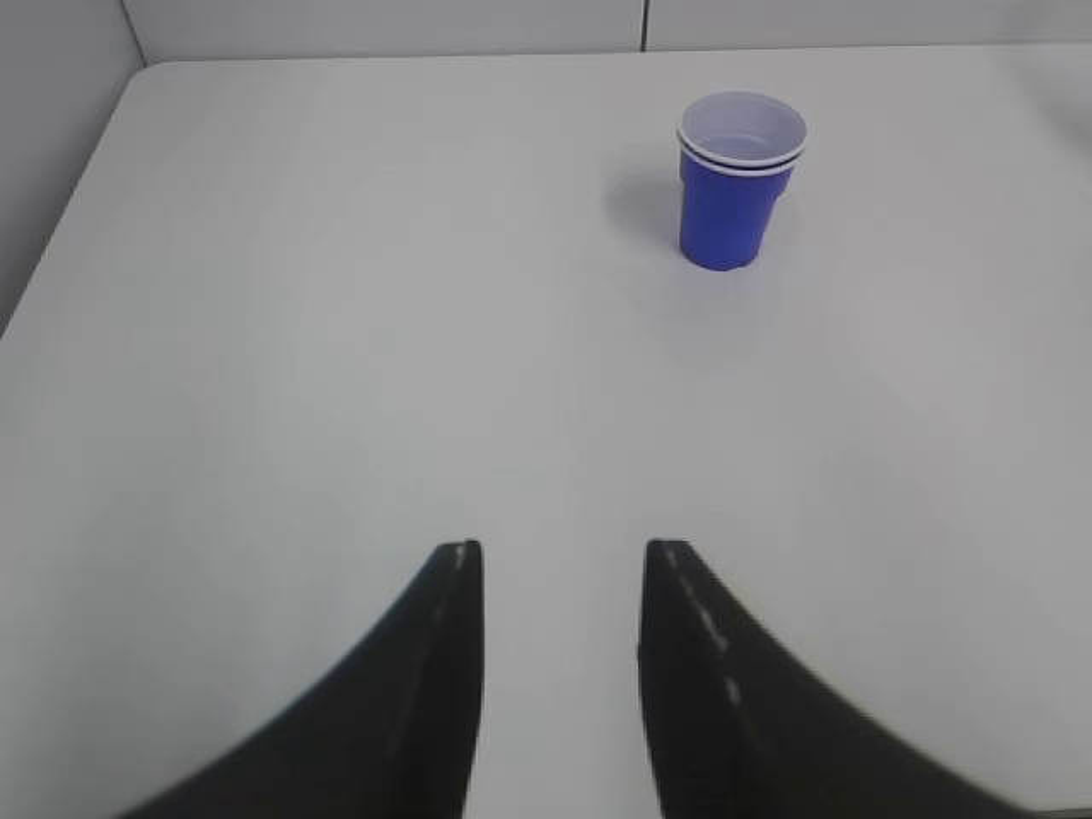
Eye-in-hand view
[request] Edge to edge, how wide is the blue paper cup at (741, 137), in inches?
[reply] 2.3 in
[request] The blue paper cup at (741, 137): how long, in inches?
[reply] 4.0 in
